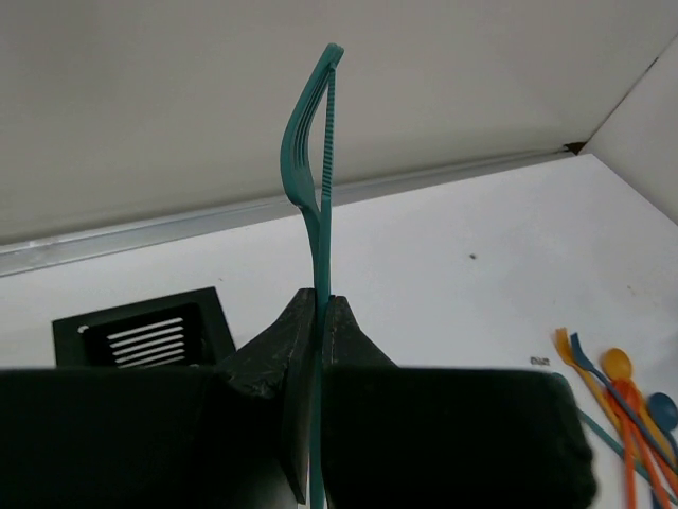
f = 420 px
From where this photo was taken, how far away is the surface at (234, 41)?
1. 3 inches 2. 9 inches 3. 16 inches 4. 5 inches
3
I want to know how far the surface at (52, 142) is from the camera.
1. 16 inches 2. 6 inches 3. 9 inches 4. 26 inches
1
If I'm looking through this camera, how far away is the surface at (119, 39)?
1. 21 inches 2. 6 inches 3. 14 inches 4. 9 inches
3
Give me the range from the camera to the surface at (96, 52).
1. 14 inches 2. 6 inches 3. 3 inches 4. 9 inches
1
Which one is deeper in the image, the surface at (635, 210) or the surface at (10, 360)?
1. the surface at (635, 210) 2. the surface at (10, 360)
1
